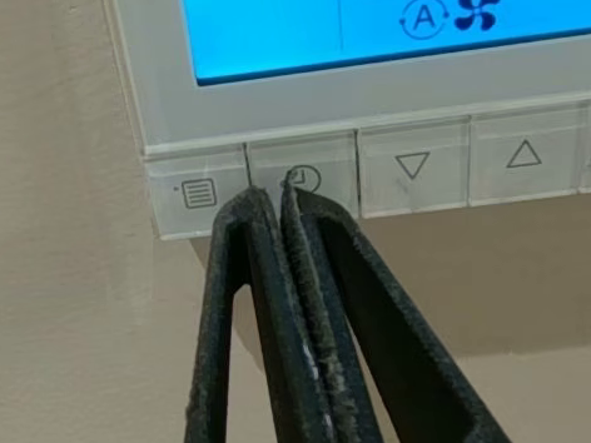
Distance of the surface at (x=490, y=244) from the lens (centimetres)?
14
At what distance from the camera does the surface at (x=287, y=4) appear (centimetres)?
11
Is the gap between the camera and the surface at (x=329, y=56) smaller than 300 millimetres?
yep
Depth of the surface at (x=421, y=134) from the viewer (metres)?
0.12
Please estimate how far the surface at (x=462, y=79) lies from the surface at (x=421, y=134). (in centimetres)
1
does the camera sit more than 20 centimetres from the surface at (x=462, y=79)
nope
